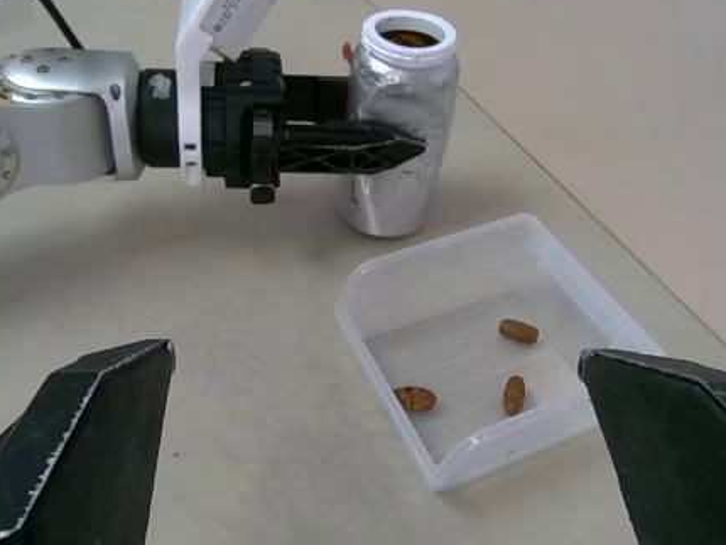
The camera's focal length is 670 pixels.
Measured from the camera, the box at 487,343 is 32.7 centimetres away.
The estimated depth of pixel 492,358 from the camera is 32.0 centimetres.
The camera is separated from pixel 260,125 by 30.7 centimetres.
In this image, the depth of pixel 444,210 is roughly 40.2 centimetres.
Between pixel 93,113 and pixel 655,400, the one closer to the camera is pixel 655,400.
